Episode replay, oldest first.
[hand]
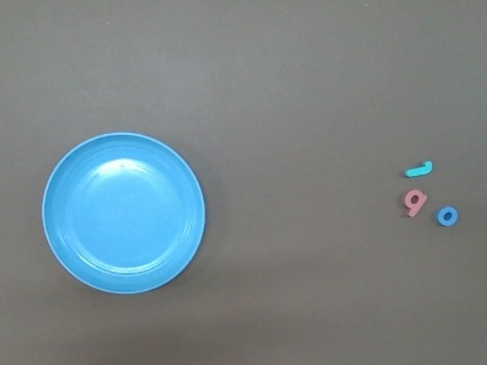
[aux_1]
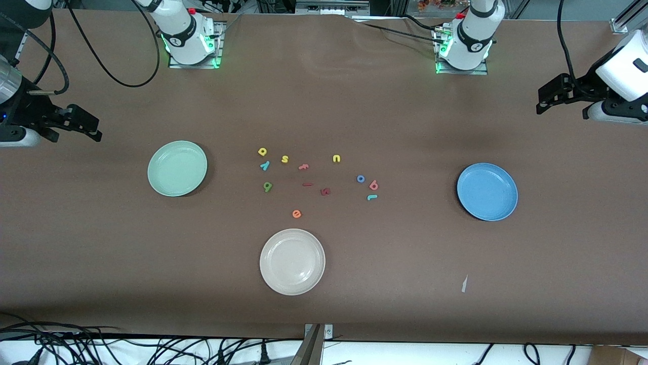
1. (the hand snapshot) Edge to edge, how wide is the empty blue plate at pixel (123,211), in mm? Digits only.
198
